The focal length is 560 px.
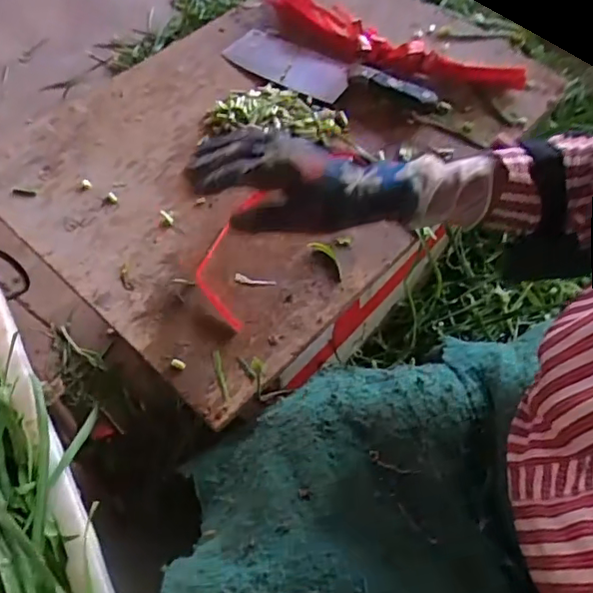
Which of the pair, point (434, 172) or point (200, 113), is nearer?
point (434, 172)

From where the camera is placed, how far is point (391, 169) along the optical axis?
0.44 meters

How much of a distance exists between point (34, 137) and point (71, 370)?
37.1cm

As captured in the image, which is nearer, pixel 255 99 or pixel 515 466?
pixel 515 466

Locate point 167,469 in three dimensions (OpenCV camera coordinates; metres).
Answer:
(-0.174, 0.234, 0.752)

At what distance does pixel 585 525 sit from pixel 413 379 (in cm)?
19.2

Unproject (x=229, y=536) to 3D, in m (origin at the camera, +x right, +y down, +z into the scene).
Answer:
(-0.048, 0.172, 0.399)

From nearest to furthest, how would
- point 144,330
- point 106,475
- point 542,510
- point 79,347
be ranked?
1. point 542,510
2. point 144,330
3. point 106,475
4. point 79,347

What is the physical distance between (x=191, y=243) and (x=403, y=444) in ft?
0.93

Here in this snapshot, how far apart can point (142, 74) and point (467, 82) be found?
40.1 centimetres

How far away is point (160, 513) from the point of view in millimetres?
752

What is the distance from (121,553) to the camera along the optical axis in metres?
0.76

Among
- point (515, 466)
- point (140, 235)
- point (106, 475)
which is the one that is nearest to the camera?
point (515, 466)

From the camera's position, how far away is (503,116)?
2.186ft

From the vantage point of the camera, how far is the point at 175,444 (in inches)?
29.34

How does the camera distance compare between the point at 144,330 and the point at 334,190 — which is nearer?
the point at 334,190

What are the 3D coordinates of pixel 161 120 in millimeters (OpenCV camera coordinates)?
(-161, -210, 663)

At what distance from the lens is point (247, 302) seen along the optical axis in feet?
1.73

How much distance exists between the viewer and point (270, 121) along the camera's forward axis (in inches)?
25.28

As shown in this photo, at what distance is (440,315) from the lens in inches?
31.12

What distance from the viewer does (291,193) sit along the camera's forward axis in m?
0.42

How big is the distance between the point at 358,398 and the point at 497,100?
0.43m

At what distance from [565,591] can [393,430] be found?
0.522 feet
